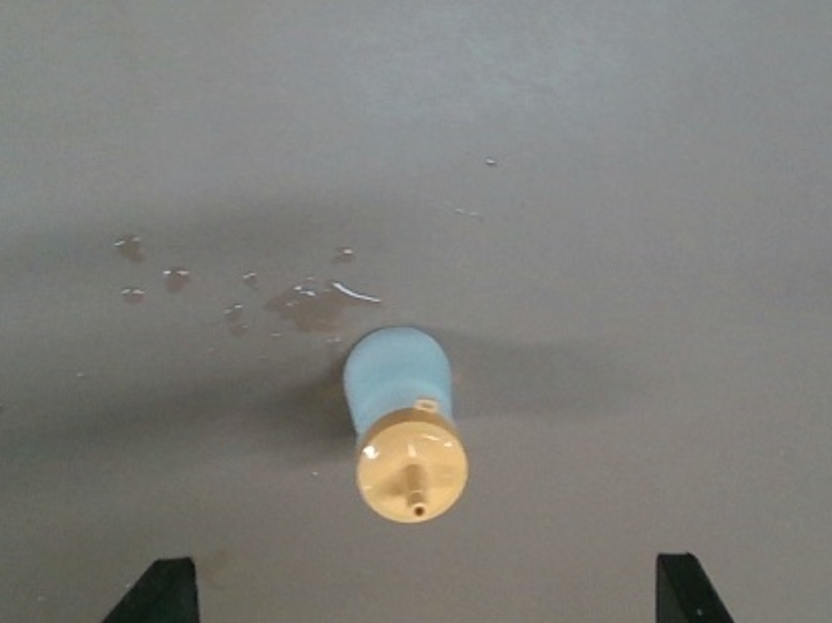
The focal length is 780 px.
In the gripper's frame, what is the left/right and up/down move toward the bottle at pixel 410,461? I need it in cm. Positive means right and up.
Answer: [-2, -5]
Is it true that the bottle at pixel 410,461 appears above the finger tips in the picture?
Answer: yes
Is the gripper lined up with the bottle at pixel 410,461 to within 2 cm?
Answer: no
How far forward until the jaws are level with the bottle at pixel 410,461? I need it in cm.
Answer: 20
